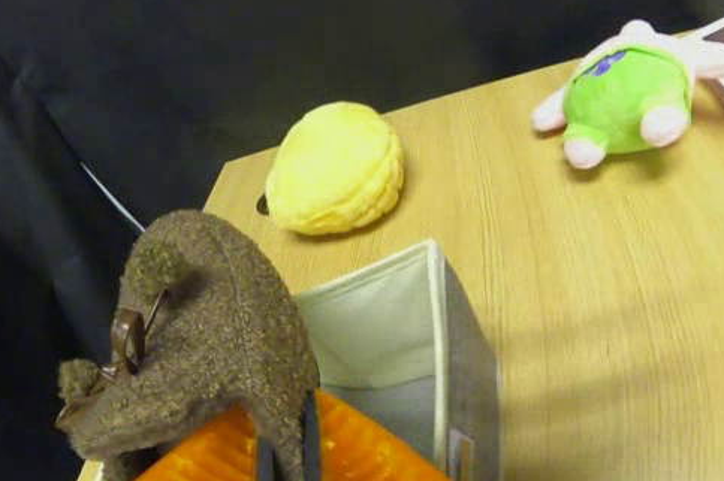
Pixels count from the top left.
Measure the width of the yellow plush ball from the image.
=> 14.3 cm
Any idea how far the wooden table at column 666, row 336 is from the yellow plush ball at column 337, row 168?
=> 35.3 cm
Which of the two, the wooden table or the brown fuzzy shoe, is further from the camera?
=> the wooden table
